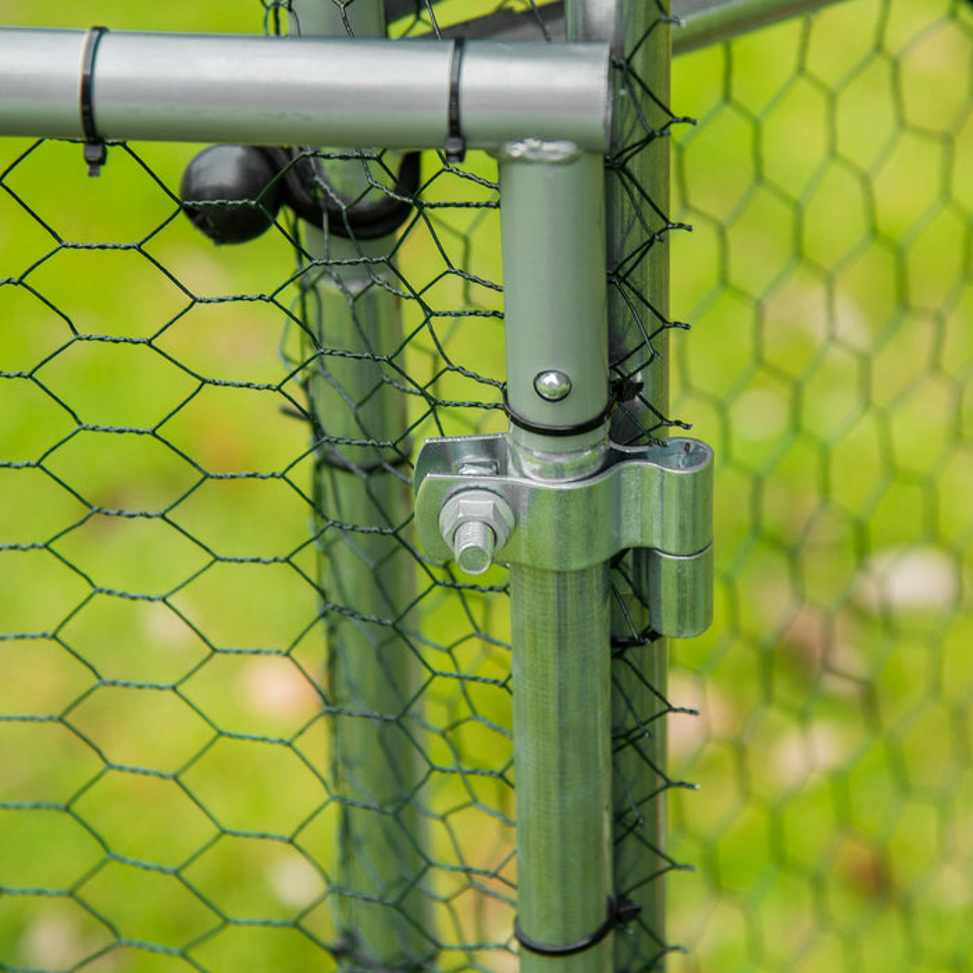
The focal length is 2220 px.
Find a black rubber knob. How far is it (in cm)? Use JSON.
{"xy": [231, 192], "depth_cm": 61.5}
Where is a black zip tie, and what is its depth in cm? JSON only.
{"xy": [86, 106], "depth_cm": 52.3}
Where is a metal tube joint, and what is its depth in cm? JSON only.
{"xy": [578, 517], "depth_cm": 56.0}
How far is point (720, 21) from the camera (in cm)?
61.8
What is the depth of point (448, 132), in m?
0.52
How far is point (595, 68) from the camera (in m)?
0.50
